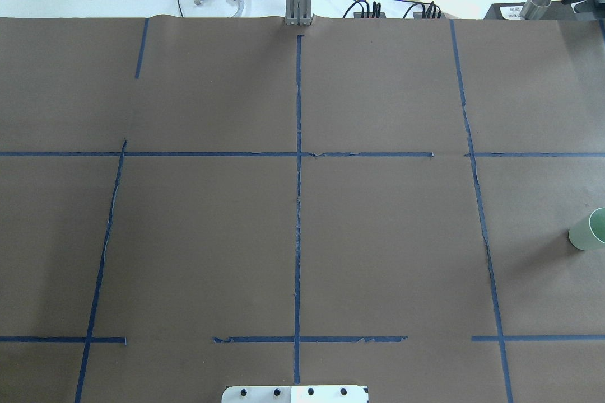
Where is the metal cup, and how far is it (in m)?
(533, 9), 1.074 m
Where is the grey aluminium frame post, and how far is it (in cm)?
(297, 12), 99.4 cm
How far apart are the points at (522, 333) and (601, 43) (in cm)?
79.6
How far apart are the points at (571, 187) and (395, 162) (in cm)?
38.9
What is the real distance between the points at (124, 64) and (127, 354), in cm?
68.6
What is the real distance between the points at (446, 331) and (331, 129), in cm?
50.0
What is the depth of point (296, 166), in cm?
89.0
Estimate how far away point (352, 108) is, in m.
0.94
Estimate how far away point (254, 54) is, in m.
0.99
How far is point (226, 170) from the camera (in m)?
0.89
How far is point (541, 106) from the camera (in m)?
0.94
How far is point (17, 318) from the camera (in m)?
0.76
